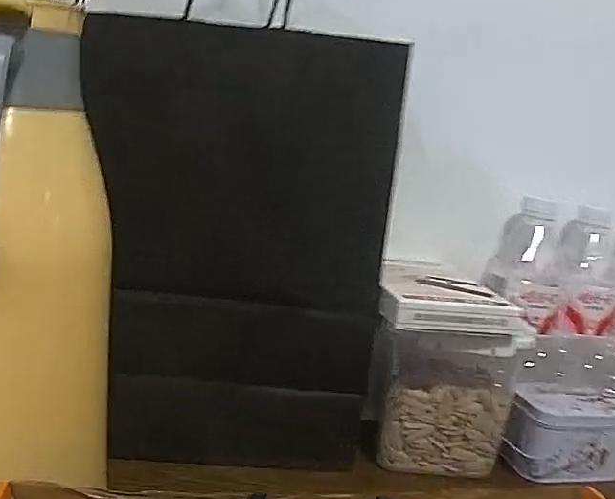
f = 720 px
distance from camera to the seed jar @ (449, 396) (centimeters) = 52.9
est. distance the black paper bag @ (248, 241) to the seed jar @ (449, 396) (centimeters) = 19.1
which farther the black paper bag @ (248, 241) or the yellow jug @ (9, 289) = black paper bag
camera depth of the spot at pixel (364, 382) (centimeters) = 52.8
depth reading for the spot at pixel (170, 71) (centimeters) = 49.4
